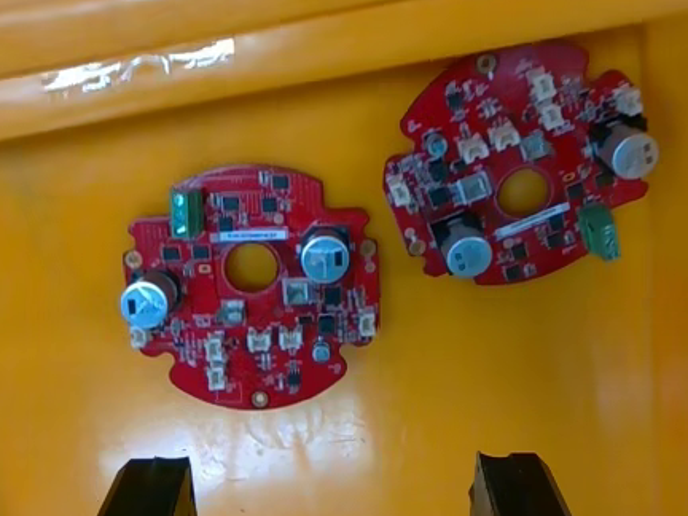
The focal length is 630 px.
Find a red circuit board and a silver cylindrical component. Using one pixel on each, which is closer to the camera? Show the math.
Red circuit board: pixel (281, 212), depth: about 22.5 cm
Silver cylindrical component: pixel (625, 152), depth: about 20.2 cm
Comparison: 20.2 < 22.5
Answer: silver cylindrical component
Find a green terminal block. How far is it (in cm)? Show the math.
Position in the image: (187, 212)
Opposite edges: (187, 190), (187, 238)
Apparent size = 238 - 190 = 48 px
True size: about 1.6 cm
Distance from the camera = focal length * true size / apparent size = 630 * 1.6 / 48 = 21.0 cm
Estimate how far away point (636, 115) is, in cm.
20.9
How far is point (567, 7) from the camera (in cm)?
14.9
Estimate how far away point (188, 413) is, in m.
0.251
